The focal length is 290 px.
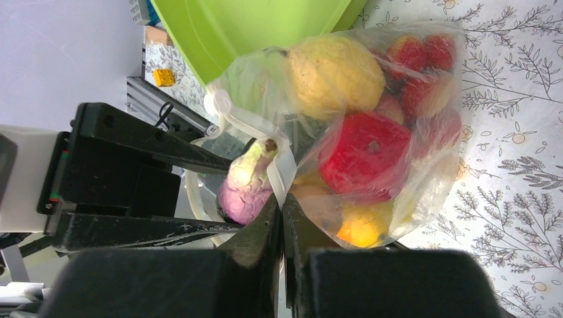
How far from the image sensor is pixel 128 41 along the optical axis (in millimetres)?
692

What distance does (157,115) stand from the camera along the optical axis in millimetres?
677

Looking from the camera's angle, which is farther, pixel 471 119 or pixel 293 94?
pixel 471 119

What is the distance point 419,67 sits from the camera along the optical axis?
22.3 centimetres

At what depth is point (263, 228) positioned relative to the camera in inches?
3.70

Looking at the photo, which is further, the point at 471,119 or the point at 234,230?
the point at 471,119

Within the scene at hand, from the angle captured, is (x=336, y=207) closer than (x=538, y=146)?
Yes

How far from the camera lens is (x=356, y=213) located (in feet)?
0.595

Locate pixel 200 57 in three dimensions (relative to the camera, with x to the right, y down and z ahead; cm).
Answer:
(-12.7, -16.0, 43.7)

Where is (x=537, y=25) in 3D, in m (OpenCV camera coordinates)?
(0.214, -0.116, 0.240)

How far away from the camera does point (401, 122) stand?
203 mm

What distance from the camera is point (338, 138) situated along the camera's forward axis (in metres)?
0.182

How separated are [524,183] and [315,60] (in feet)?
0.781

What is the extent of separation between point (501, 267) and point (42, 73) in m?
0.851

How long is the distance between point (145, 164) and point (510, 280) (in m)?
0.368

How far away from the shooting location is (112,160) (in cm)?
18.5

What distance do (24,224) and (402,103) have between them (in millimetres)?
247

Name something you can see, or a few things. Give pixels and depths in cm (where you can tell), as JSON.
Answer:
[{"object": "yellow fruit", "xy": [332, 63], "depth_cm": 19.0}, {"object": "orange fruit", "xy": [358, 232]}, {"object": "red fruit", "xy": [362, 152], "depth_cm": 18.3}]
